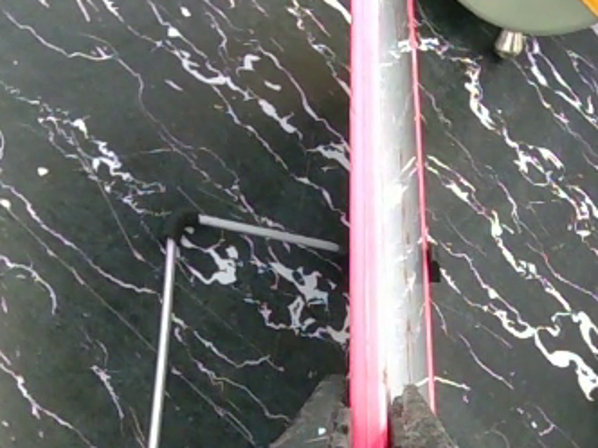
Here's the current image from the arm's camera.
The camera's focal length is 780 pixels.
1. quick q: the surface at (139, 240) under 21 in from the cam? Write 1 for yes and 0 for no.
1
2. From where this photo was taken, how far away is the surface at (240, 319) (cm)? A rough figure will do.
42 cm.
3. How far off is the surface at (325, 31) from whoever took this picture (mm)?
561 mm.
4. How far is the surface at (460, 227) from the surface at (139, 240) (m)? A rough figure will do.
0.23 m.
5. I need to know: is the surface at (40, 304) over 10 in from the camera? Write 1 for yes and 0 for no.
1
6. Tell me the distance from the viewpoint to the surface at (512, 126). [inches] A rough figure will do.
25 in.
